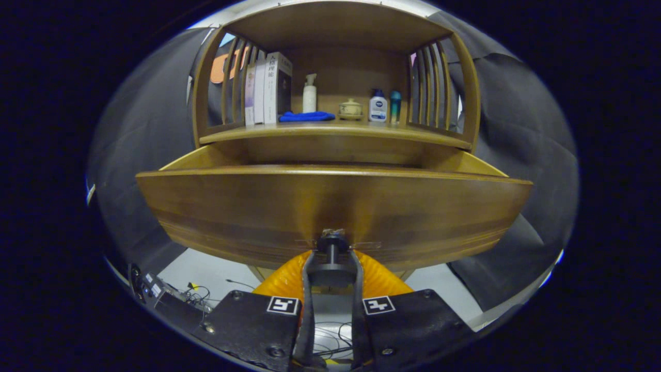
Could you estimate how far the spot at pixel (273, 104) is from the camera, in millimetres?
365 millimetres.
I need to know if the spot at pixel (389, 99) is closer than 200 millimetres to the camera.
Nope.
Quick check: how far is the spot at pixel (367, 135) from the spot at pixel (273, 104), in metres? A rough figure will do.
0.30 metres.
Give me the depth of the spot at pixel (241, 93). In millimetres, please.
331 millimetres.
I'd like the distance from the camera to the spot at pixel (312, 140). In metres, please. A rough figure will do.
0.39 metres.
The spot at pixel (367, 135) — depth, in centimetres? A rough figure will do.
23 centimetres.
